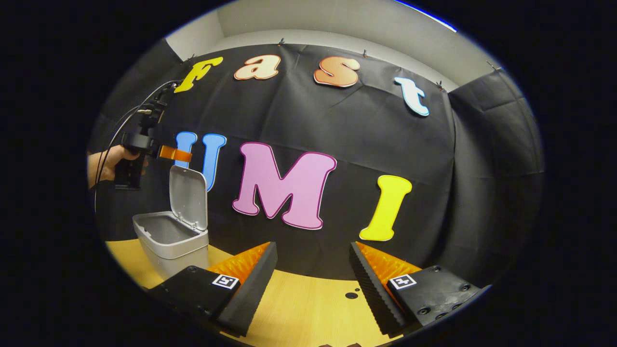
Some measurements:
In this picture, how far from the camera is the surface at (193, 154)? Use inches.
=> roughly 20.7 inches
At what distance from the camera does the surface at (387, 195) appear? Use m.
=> roughly 0.534 metres
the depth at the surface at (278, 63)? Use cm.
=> roughly 54.7 centimetres
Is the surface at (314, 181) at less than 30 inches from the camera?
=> yes
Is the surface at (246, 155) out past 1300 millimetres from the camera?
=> no
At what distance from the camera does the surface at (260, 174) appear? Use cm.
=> roughly 53.0 centimetres
